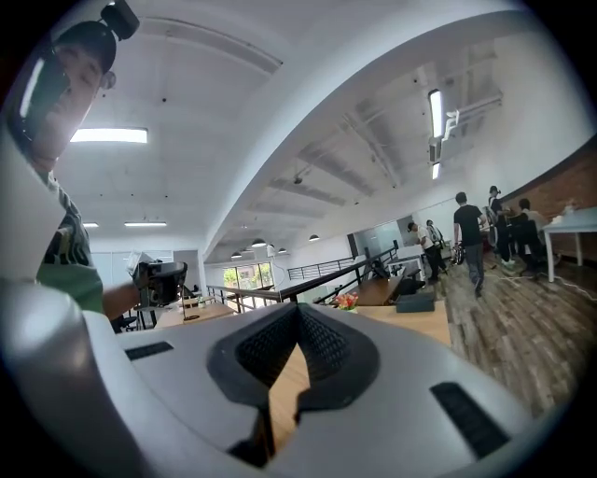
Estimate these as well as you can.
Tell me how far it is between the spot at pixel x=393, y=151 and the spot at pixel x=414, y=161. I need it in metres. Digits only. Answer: 1.14
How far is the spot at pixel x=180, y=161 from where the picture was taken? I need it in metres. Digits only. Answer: 2.27
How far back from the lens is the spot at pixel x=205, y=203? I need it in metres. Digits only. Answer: 4.01
